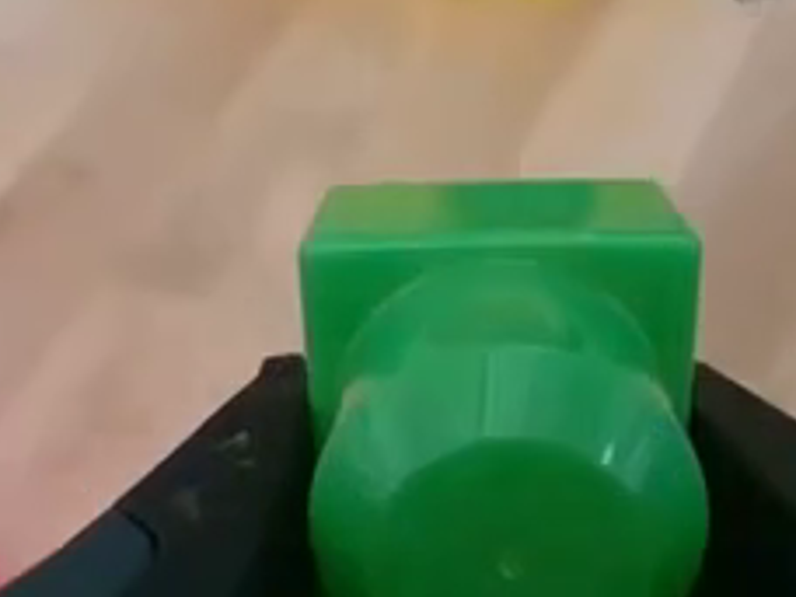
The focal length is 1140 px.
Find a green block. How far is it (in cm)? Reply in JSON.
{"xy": [497, 295], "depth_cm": 9.1}
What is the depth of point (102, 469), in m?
0.32
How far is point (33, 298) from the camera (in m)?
0.35
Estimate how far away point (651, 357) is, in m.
0.10
